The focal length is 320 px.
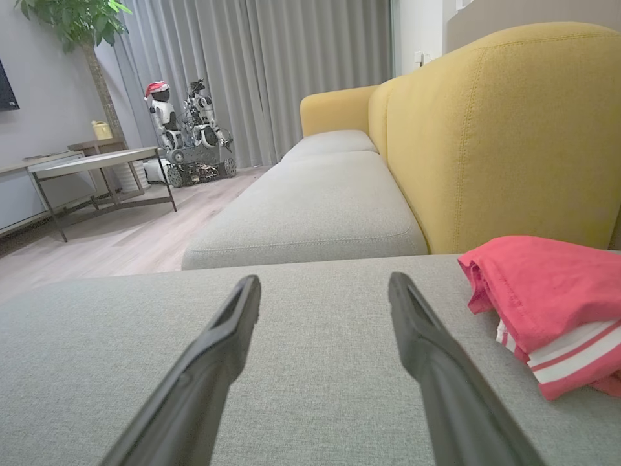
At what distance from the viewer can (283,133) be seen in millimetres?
3866

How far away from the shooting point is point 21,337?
40.3 cm

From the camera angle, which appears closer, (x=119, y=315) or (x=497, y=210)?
(x=119, y=315)

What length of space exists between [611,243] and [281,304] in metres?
0.623

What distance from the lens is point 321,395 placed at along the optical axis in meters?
0.246

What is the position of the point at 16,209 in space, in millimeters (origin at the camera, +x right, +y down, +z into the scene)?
(-1894, -153, 2064)

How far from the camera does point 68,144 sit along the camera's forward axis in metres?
2.825

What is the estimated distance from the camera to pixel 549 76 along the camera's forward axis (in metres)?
0.475

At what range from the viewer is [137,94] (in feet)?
12.477

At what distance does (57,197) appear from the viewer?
93.58 inches

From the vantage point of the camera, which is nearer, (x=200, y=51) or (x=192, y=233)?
(x=192, y=233)

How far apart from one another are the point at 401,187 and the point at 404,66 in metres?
2.236

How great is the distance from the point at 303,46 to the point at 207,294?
3.731 m

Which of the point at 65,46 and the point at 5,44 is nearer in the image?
the point at 5,44

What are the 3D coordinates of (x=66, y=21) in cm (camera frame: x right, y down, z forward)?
(-204.9, -178.4, 277.0)

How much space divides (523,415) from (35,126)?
3419 millimetres

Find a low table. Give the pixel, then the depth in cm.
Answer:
(99, 162), 205.5 cm

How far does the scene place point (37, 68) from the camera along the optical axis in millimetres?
2630
